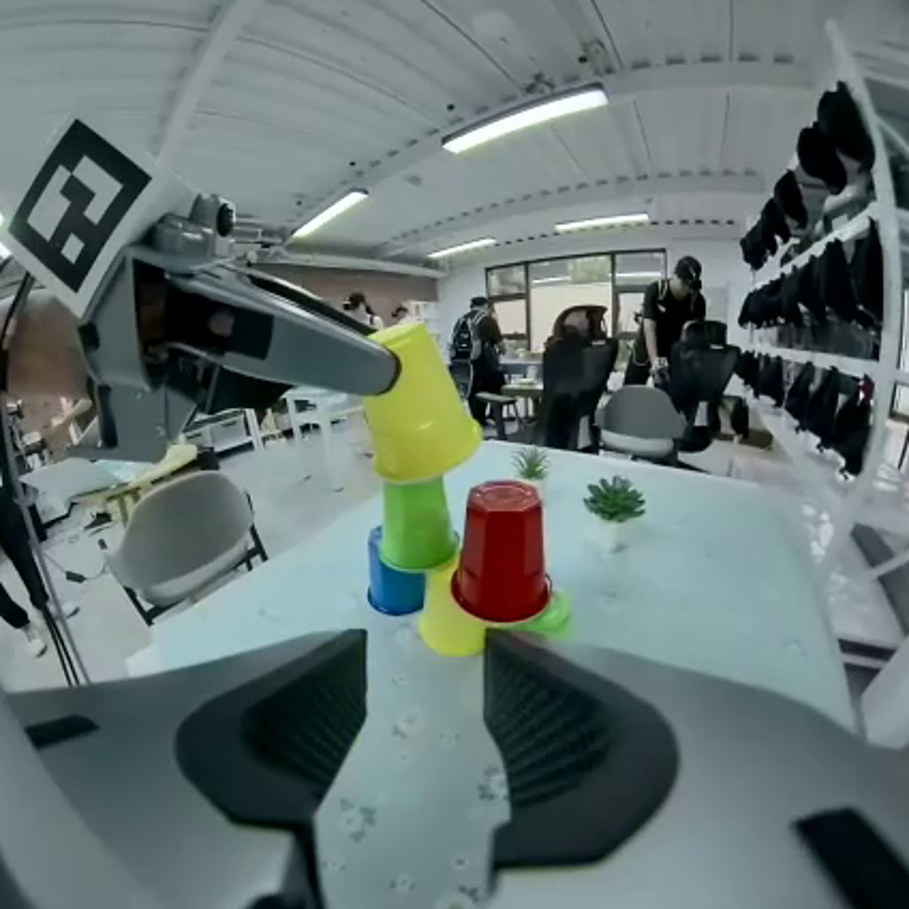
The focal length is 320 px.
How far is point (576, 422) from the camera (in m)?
1.447
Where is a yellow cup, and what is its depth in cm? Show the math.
Location: (422, 428)
Endpoints: (404, 323), (432, 476)
Apparent span = sqrt((432 - 404)^2 + (476 - 323)^2) = 156 px
Actual span ≈ 8.5 cm
Depth = focal length * actual span / apparent span = 320 * 8.5 / 156 = 17.4 cm
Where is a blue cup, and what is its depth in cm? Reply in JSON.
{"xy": [394, 593], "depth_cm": 30.2}
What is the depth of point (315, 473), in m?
2.933
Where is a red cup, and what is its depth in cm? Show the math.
Location: (499, 580)
Endpoints: (463, 551), (542, 551)
Apparent span = 542 - 463 = 79 px
Actual span ≈ 4.9 cm
Depth = focal length * actual span / apparent span = 320 * 4.9 / 79 = 19.8 cm
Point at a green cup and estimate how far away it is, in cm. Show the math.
Location: (418, 535)
Endpoints: (383, 524), (450, 524)
Apparent span = 450 - 383 = 67 px
Actual span ≈ 5.3 cm
Depth = focal length * actual span / apparent span = 320 * 5.3 / 67 = 25.3 cm
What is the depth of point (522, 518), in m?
0.180
